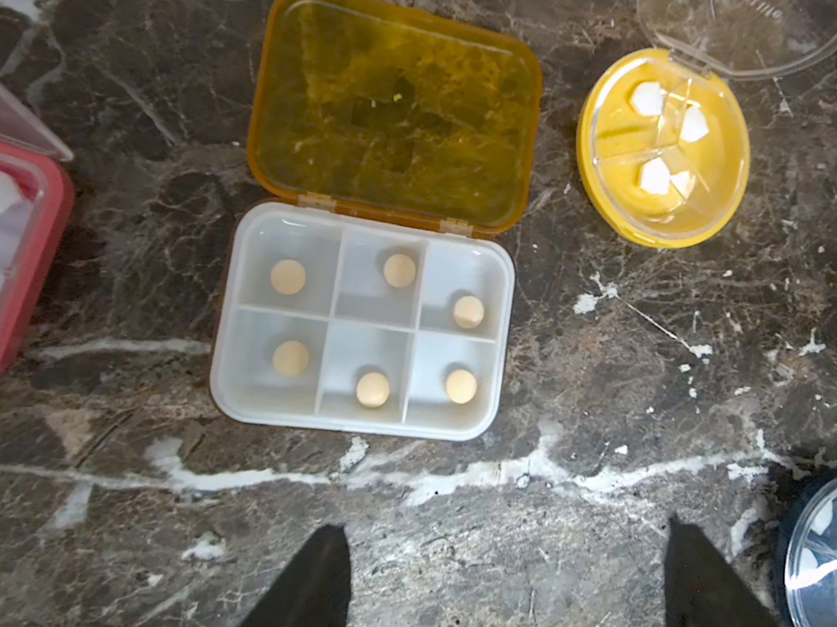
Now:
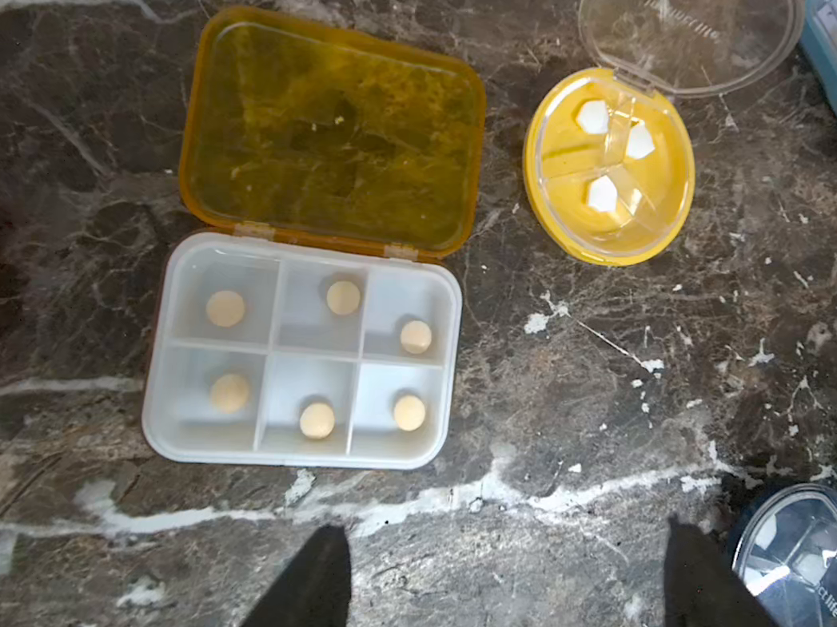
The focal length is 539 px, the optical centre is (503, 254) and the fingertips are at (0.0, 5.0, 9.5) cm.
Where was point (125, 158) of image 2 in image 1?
[196, 130]
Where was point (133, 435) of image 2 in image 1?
[200, 396]
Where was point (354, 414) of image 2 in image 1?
[409, 386]
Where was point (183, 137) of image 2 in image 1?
[251, 111]
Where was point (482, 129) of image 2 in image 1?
[536, 109]
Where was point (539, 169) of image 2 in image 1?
[593, 149]
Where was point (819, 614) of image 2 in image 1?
out of view
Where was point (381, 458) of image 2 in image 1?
[433, 428]
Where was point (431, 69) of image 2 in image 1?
[487, 48]
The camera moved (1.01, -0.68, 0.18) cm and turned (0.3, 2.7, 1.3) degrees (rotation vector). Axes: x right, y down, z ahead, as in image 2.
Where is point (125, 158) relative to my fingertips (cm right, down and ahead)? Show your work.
In image 1: (196, 130)
Lens distortion: small
With the camera's turn undone = (196, 130) rotated by (-0.3, -2.7, -1.3) degrees = (159, 137)
Parallax in x = 159 - 125 = 34 px
Pixels from centre = 159 - 503 = -344 px
Depth = (focal length * move right - pixels from centre * move ahead) / parallax = (539 * 1.01 - (-344) * 0.18) / 34 = (544.39 - (-61.92)) / 34 = 606.31 / 34 = 17.8 cm
Right of the camera ≈ -12.5 cm
Down from the camera ≈ -3.0 cm
Offset = (right, down, depth) - fingertips = (-12.5, -3.0, 17.8) - (0.0, 5.0, 9.5) = (-12.5, -8.0, 8.3) cm
Would closing now pinch that exact spot? no
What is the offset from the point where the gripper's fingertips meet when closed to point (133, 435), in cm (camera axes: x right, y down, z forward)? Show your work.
In image 1: (200, 396)
Lens distortion: small
With the camera's turn undone = (200, 396) rotated by (-0.3, -2.7, -1.3) degrees = (169, 410)
Parallax in x = 169 - 133 = 36 px
Pixels from centre = 169 - 503 = -334 px
Depth = (focal length * move right - pixels from centre * move ahead) / parallax = (539 * 1.01 - (-334) * 0.18) / 36 = (544.39 - (-60.12)) / 36 = 604.51 / 36 = 16.8 cm
Right of the camera ≈ -11.5 cm
Down from the camera ≈ 5.3 cm
Offset = (right, down, depth) - fingertips = (-11.5, 5.3, 16.8) - (0.0, 5.0, 9.5) = (-11.5, 0.3, 7.3) cm
Would closing now pinch that exact spot? no
